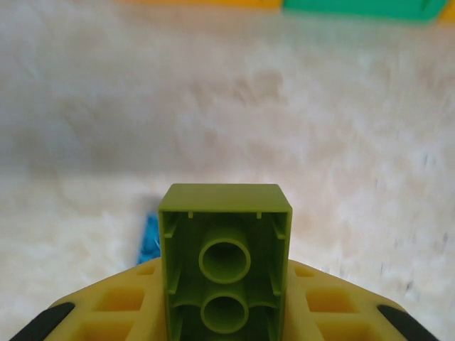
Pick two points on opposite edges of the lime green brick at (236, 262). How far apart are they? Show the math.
Real span ≈ 3.0 cm
Edges: (163, 262), (286, 262)
Span in the image = 286 - 163 = 123 px
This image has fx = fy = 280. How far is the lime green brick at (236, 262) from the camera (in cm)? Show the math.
Depth = focal length · real span / span in the image = 280 · 3.0 / 123 = 6.8 cm
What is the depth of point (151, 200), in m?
0.213
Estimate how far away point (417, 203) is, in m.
0.241
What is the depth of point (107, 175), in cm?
21.0
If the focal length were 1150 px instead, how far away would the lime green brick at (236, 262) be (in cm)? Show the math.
Depth = focal length · real span / span in the image = 1150 · 3.0 / 123 = 28.0 cm
